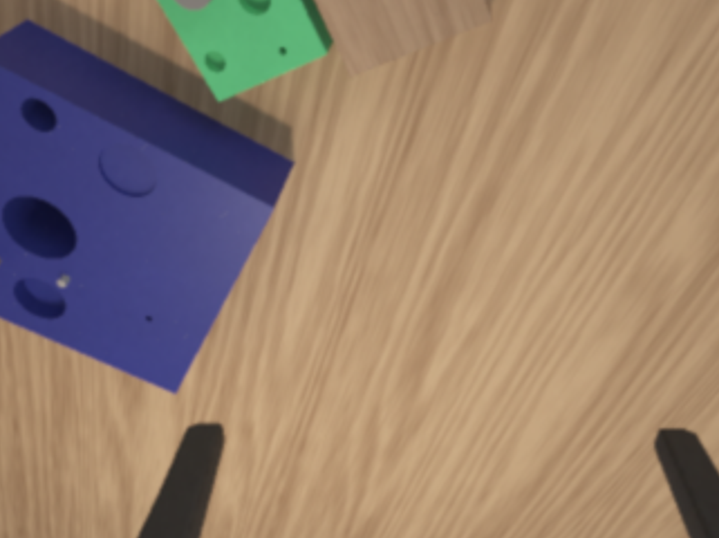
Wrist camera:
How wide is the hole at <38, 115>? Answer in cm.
2.1
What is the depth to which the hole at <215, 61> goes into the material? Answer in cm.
0.7
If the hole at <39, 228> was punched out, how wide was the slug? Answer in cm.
4.9
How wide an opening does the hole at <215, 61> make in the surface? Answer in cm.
1.2
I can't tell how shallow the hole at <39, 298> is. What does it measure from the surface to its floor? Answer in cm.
1.4
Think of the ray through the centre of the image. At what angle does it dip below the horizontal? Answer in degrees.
52
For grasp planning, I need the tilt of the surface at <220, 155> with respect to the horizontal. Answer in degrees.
90
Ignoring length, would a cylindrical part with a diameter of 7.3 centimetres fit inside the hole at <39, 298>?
Nope
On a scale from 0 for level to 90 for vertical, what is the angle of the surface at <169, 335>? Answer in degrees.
0
